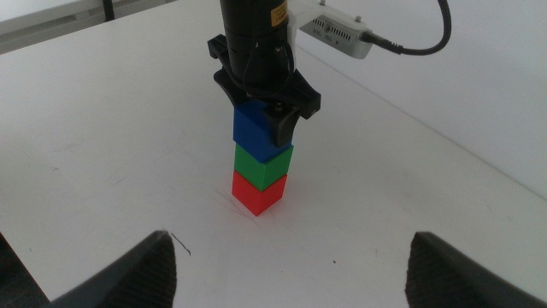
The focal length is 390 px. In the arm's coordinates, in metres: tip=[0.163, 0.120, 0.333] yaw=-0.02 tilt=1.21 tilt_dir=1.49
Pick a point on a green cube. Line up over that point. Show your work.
Green cube: pixel (261, 174)
Where the gripper would land: below the picture
Offset right in the picture ≈ 0.010 m
Offset up in the picture ≈ 0.257 m
Picture right, in the arm's axes = (cos(yaw), sin(yaw)) = (cos(-0.02), sin(-0.02)) = (1.000, -0.020)
Picture up, in the arm's axes = (-sin(yaw), cos(yaw)) = (0.020, 1.000)
Move = offset right * picture right + offset up * picture up = 0.010 * (1.000, -0.020) + 0.257 * (0.020, 1.000) = (0.015, 0.257) m
Target = tip + move = (0.163, 0.120) + (0.015, 0.257) = (0.178, 0.377) m
Length of the move = sqrt(0.015^2 + 0.257^2) = 0.257 m
Lined up already (within 0.02 m)? 0.257 >= 0.02, so no
